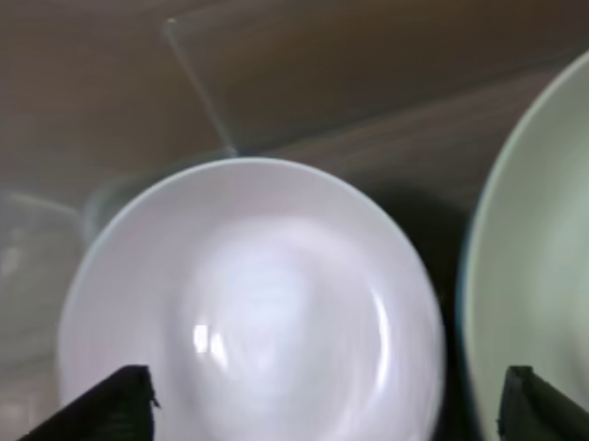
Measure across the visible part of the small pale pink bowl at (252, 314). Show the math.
Real size ≈ 11.6 cm
Opposite edges: (58, 330), (441, 330)
Size in pixels = 441 - 58 = 383 px
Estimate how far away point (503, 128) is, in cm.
23.5
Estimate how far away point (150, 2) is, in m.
0.14
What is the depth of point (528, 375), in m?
0.09
